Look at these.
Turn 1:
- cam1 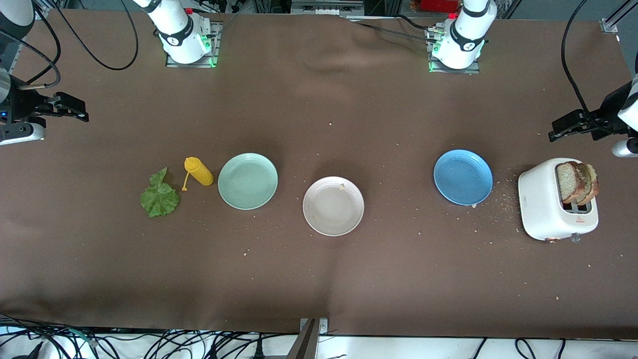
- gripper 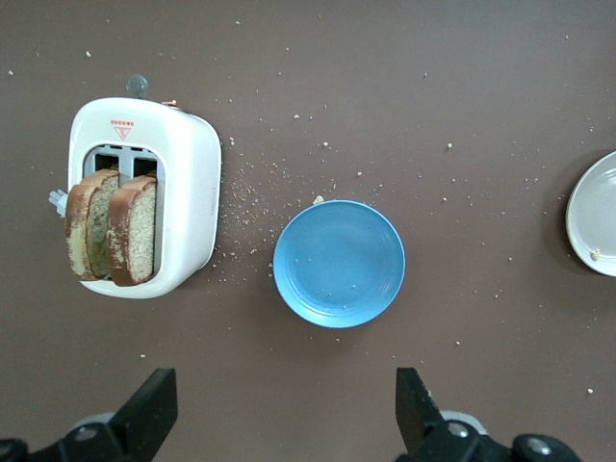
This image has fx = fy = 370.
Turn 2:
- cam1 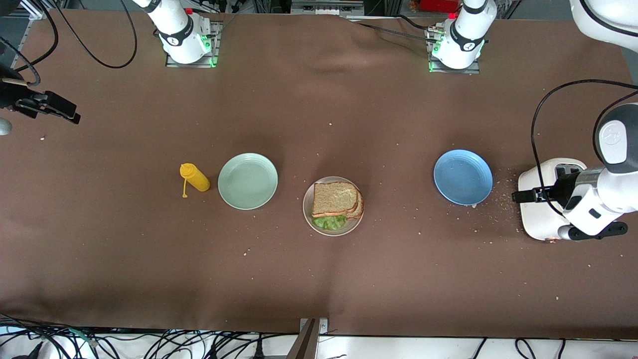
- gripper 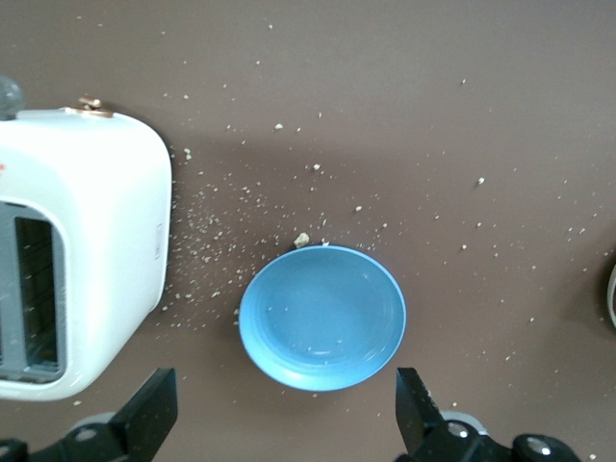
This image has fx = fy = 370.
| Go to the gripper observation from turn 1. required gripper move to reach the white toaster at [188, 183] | left by 12.6 centimetres, up by 9.7 centimetres, forward by 25.7 centimetres |
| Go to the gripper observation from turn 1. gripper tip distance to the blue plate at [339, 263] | 41.3 centimetres |
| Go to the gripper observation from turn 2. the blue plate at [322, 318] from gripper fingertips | 29.8 centimetres |
